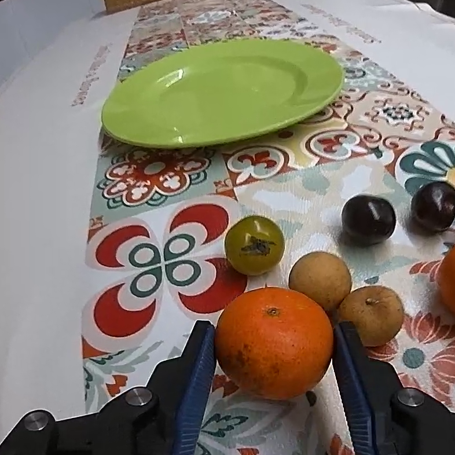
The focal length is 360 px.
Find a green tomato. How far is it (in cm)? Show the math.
Location: (253, 242)
Opposite edges: (229, 262), (279, 228)
Apparent size = √((279 − 229)² + (262 − 228)²) = 60 px
True size ≈ 2.8 cm
Distance = focal length × true size / apparent size = 360 × 2.8 / 60 = 16.8 cm
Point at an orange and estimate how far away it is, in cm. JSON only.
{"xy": [272, 341], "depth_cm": 10.6}
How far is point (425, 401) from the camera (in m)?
0.075
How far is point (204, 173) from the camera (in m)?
0.232
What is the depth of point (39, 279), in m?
0.185
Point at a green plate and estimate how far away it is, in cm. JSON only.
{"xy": [227, 91], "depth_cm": 30.5}
